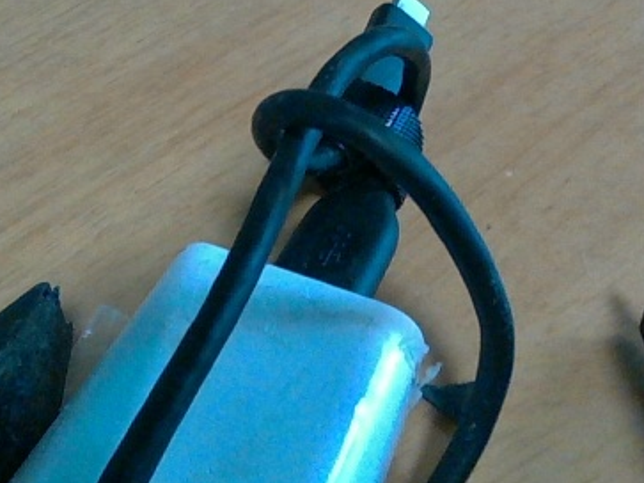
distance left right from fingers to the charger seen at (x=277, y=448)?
0.009m to the left
